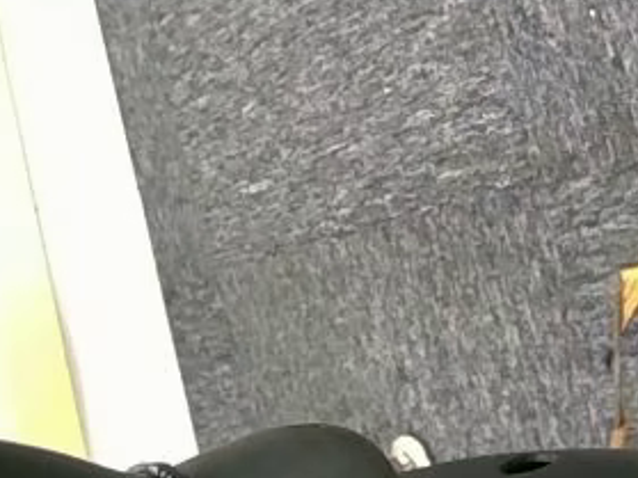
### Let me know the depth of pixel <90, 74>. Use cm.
56.4 cm

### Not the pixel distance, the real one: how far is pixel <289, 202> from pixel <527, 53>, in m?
0.174 m

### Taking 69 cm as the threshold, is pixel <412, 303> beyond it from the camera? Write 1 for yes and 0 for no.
0

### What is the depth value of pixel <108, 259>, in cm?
56.2 cm

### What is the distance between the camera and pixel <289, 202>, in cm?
49.3 cm

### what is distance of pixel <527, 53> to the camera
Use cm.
35.2 cm

